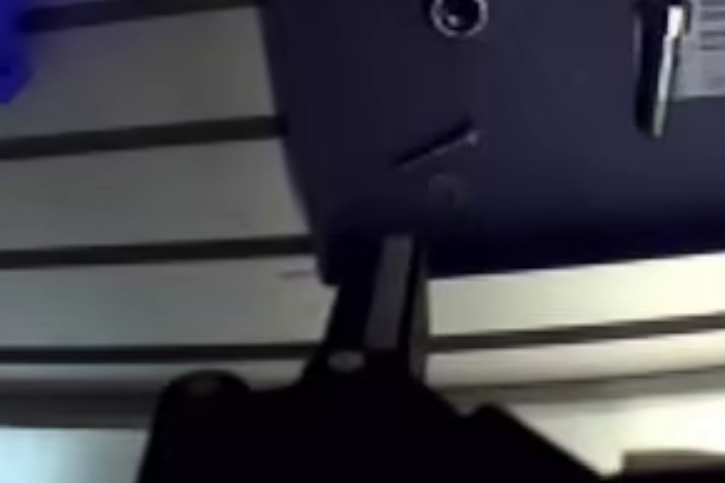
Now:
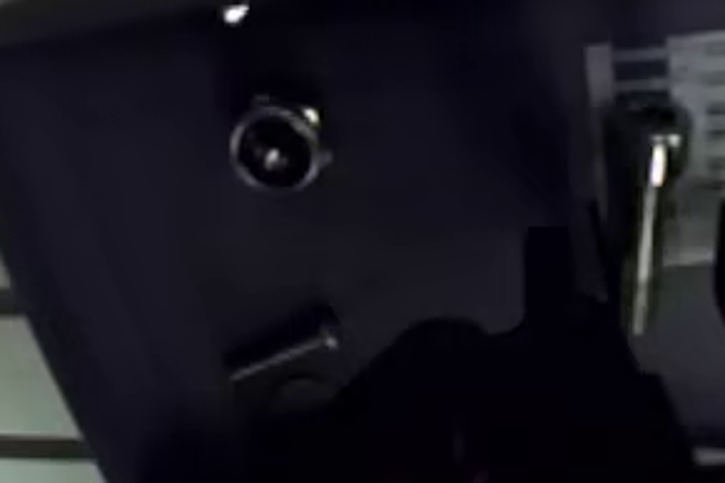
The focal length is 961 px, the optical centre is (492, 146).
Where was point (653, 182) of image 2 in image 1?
[671, 34]
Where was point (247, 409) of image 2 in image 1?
[406, 196]
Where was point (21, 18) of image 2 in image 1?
out of view
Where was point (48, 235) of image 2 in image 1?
[304, 63]
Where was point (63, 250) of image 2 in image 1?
[309, 75]
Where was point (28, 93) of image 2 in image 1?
out of view
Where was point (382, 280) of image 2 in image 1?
[506, 101]
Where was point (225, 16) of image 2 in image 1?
out of view
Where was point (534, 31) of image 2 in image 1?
out of view
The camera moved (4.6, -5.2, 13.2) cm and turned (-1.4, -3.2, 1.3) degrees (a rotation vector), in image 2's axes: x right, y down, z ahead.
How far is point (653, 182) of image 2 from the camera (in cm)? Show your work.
In image 1: (671, 34)
Lens distortion: small
Corrected for the turn = (671, 34) rotated by (1.4, 3.2, -1.3) degrees = (725, 4)
Disparity in y = 4 - 182 = -178 px
Pixels from centre = 4 - 146 = -142 px
Depth = (focal length * move down - pixels from centre * move ahead) / disparity = (961 * (-5.2) - (-142) * 13.2) / (-178) = (-4997.2 - (-1874.4)) / (-178) = -3122.8 / (-178) = 17.5 cm
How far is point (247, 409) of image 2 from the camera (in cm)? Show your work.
In image 1: (406, 196)
Lens distortion: too large to triangulate
Depth by eye ≈ 21.3 cm
